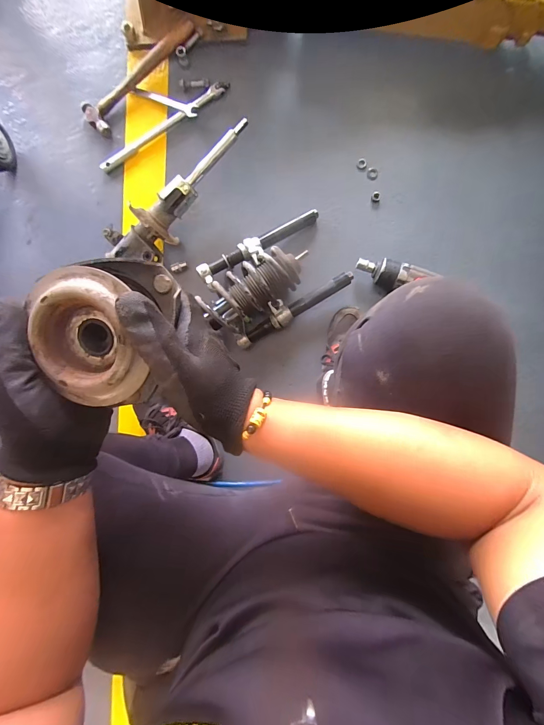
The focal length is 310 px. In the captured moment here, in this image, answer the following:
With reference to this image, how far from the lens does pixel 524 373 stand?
0.758 metres

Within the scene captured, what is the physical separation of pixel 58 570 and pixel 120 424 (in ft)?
1.913

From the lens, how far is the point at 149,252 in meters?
0.718

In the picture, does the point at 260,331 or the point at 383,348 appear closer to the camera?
the point at 383,348

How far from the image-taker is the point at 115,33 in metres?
0.768

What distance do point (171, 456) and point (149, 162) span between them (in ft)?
2.347

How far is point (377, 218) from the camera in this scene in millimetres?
747

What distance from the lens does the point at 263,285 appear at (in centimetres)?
64.9

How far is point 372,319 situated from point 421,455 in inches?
6.10

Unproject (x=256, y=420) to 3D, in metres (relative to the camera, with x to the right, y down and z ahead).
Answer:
(-0.012, 0.044, 0.236)

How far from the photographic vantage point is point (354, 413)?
260mm

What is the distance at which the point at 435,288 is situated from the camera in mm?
285

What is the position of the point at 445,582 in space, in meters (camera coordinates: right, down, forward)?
(0.154, 0.196, 0.276)

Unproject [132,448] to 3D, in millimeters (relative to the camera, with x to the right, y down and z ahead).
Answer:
(-221, 138, 493)

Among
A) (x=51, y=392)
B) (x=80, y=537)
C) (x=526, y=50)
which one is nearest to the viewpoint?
(x=51, y=392)

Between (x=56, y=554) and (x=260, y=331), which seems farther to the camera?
(x=260, y=331)

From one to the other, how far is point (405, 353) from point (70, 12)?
116.9 centimetres

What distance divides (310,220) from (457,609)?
2.397 ft

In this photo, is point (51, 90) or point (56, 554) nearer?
point (56, 554)

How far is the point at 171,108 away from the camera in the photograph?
2.508ft

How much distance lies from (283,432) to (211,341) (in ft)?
0.297

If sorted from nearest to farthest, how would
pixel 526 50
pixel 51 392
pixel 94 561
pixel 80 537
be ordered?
pixel 51 392
pixel 80 537
pixel 94 561
pixel 526 50

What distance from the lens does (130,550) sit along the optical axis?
0.369 meters
